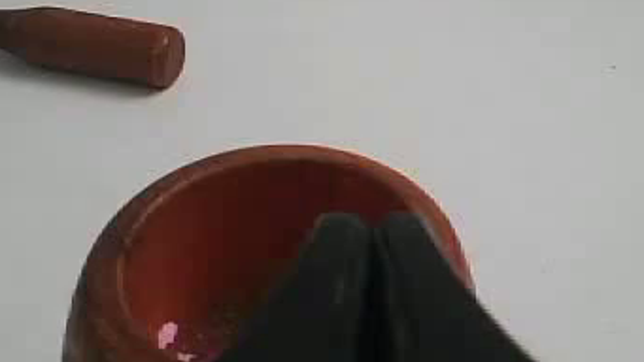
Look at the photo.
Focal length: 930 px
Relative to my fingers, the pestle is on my left.
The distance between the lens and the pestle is 45.9 cm.
